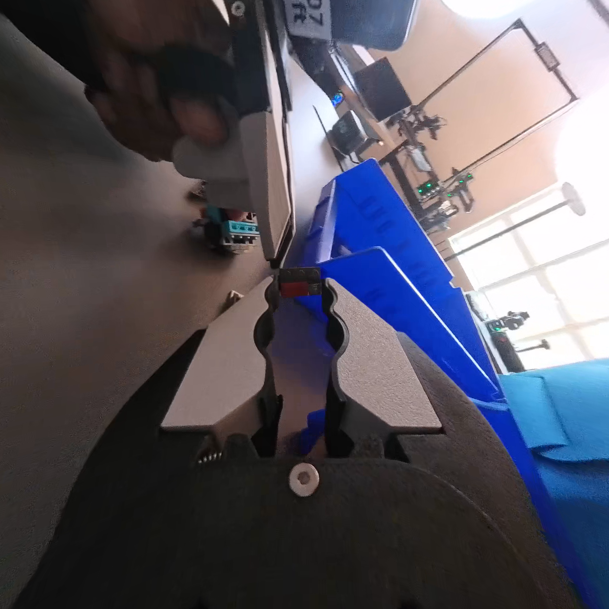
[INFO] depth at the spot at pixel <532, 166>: 294 centimetres.
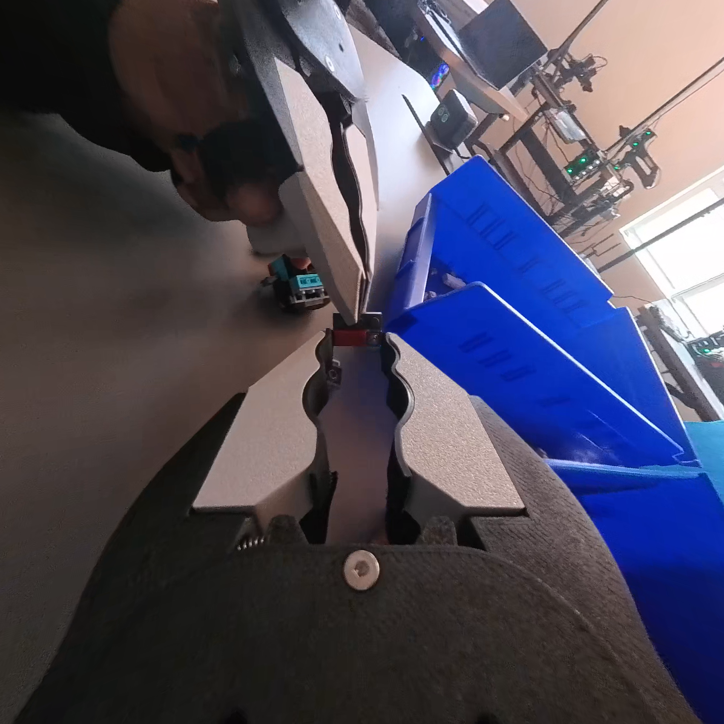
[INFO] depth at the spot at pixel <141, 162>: 18 centimetres.
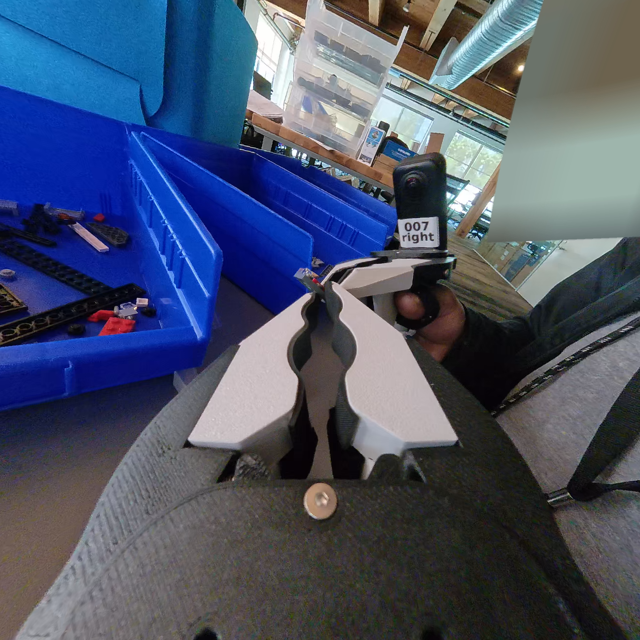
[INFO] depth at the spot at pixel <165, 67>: 33 centimetres.
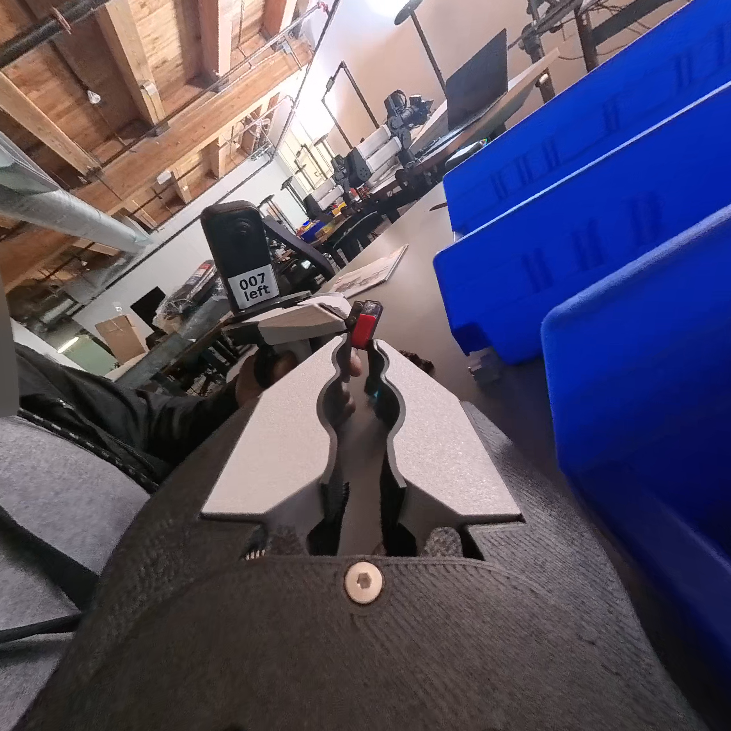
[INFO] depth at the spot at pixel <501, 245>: 16 centimetres.
